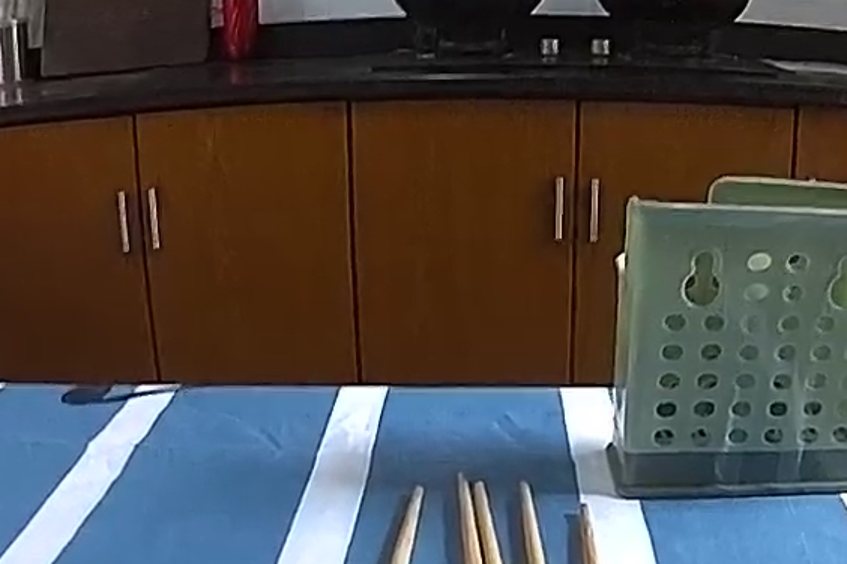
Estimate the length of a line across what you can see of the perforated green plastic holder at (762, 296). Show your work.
True size ≈ 15.5 cm
Edges: (755, 492), (770, 179)
Size in the image = sqrt((770 - 755)^2 + (492 - 179)^2) = 313 px
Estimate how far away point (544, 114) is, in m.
1.480
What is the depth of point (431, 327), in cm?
161.1
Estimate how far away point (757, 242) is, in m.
0.389
